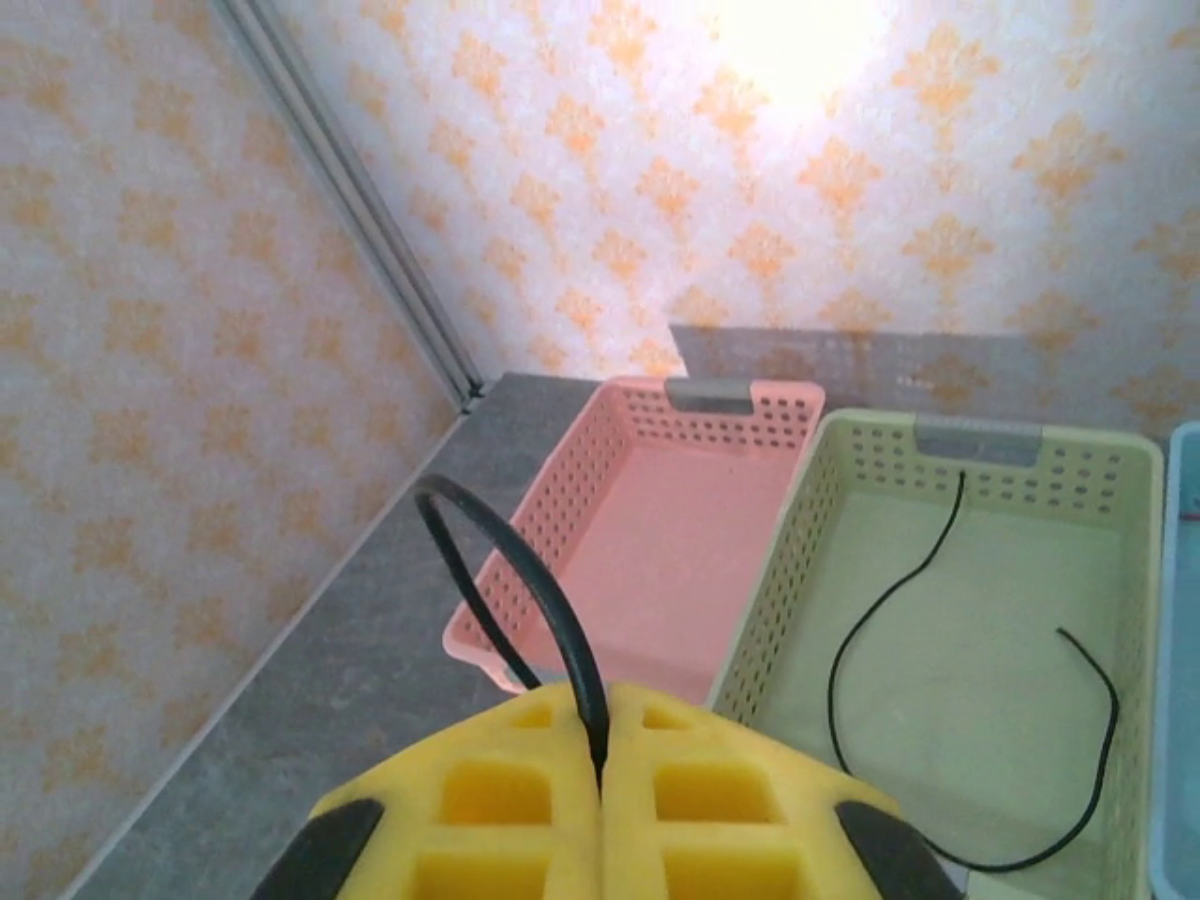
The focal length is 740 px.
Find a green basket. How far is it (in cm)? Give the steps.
Pixel: (972, 717)
Endpoints: (928, 835), (942, 419)
Span in pixels = √((942 − 928)² + (835 − 419)²) = 416 px
Real span ≈ 26.3 cm
Distance from the camera = focal length × real span ÷ span in pixels = 740 × 26.3 ÷ 416 = 46.8 cm
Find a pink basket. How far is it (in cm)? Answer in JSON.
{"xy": [651, 505], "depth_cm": 65.9}
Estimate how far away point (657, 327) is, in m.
0.727
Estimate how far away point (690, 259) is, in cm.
64.8
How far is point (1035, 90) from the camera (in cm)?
43.5
